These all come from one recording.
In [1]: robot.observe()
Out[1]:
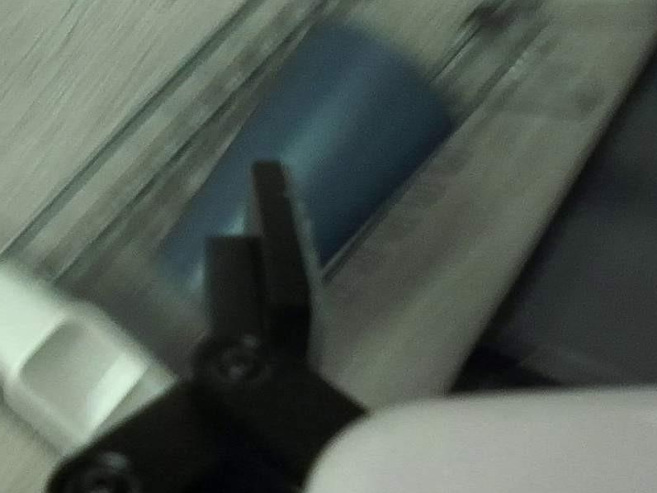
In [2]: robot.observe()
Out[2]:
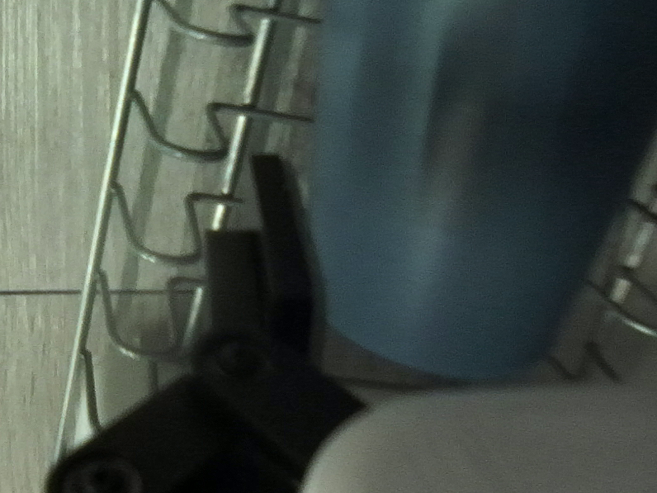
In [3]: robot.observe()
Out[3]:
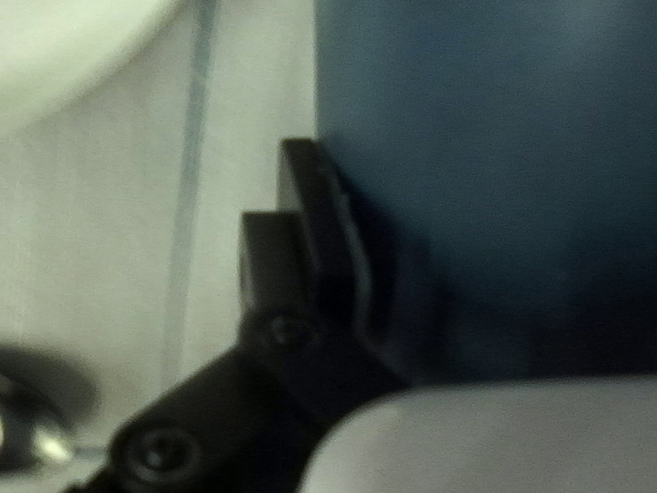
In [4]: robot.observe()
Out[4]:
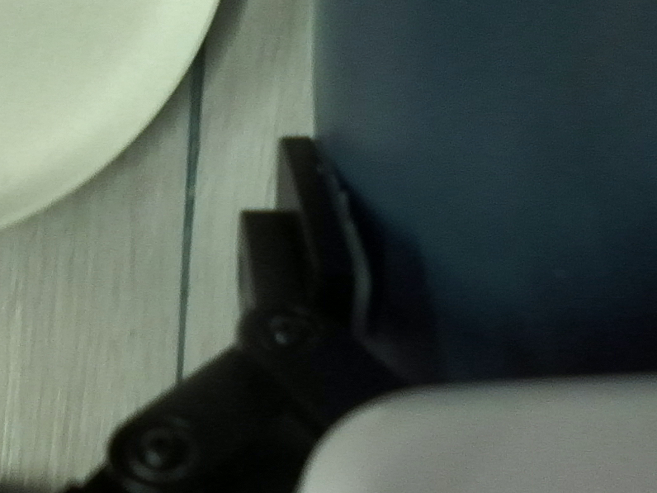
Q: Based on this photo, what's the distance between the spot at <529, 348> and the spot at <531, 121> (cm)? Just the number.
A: 3.4
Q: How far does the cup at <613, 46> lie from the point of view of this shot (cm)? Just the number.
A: 9.5
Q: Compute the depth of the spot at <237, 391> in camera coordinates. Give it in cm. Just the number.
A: 10.9
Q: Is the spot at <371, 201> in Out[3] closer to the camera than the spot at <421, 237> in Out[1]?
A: Yes
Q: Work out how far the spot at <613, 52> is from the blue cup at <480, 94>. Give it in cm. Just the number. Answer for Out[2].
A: 2.4
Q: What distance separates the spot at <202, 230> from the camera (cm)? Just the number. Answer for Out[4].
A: 30.4
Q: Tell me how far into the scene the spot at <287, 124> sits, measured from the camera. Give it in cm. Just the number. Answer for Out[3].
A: 30.8
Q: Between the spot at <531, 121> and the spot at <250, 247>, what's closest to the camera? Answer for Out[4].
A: spot at <531, 121>
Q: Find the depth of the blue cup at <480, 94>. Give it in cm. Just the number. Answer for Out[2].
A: 17.4
